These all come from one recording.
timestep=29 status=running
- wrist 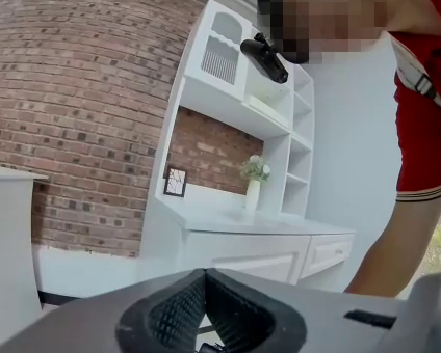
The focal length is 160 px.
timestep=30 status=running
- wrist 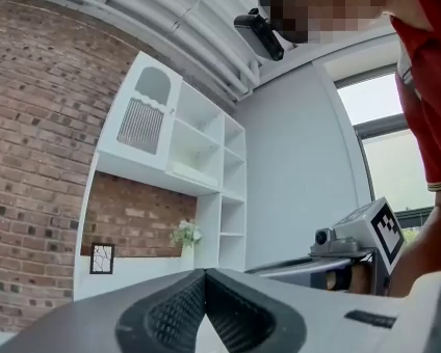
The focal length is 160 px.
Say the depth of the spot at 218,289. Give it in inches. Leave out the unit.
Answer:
3.3
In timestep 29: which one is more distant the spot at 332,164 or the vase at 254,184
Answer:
spot at 332,164
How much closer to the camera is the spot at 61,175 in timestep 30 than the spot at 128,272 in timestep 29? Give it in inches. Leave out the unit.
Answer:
5.6
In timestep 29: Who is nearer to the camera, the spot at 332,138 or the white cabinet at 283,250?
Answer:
white cabinet at 283,250
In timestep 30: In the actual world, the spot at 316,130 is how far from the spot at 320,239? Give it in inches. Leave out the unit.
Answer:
54.0
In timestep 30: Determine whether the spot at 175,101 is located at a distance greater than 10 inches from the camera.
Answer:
Yes.
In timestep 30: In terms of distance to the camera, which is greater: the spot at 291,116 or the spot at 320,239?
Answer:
spot at 291,116
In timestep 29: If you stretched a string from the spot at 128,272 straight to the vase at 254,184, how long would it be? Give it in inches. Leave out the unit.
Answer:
34.5
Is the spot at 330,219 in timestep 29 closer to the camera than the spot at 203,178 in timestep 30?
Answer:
No.
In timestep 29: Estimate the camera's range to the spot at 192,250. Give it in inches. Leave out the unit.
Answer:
9.0
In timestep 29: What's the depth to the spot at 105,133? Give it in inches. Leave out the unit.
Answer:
26.0
